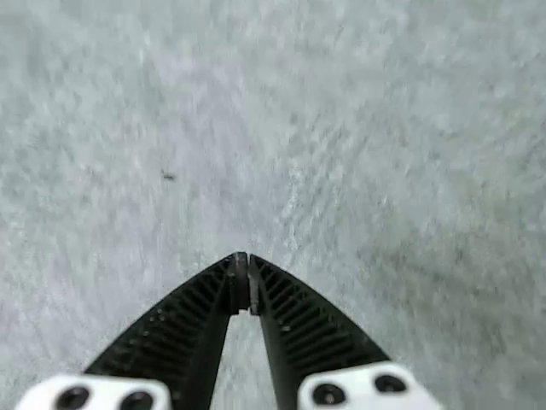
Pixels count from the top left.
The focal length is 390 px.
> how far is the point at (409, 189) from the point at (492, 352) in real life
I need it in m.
About 0.096 m.
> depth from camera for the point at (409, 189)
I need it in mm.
222 mm, roughly.
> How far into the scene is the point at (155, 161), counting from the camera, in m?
The point at (155, 161) sits about 0.241 m away.
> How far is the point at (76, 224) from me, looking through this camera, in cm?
24.2 cm or so.
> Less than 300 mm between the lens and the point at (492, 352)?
Yes.
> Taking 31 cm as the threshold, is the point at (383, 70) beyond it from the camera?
No.
